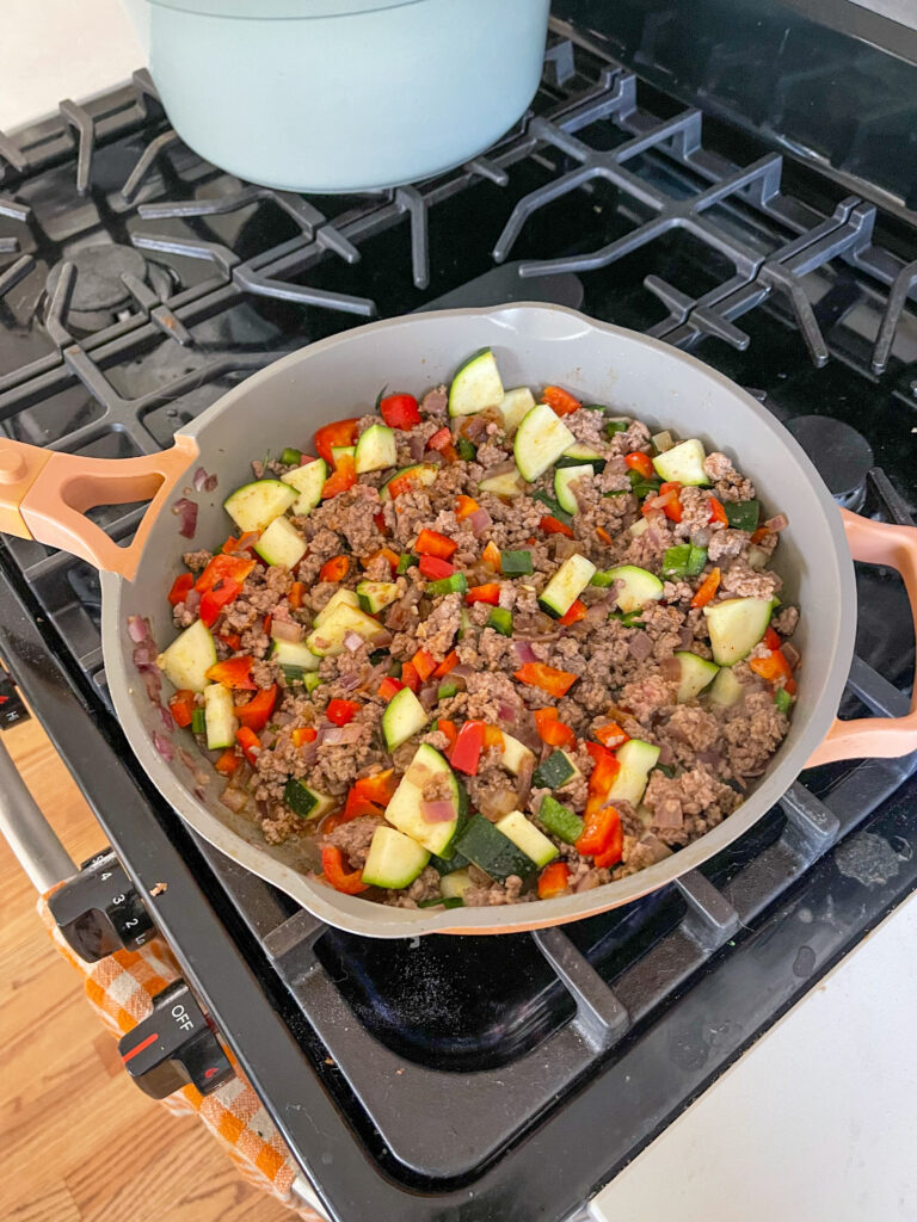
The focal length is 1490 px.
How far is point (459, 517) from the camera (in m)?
0.668
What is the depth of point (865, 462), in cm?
66.6
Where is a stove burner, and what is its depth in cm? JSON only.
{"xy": [104, 284], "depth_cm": 76.3}
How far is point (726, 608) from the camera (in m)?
0.619
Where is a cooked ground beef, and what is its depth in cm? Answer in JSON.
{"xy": [496, 650], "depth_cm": 61.7}
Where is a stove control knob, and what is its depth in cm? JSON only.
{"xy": [174, 1048], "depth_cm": 55.8}
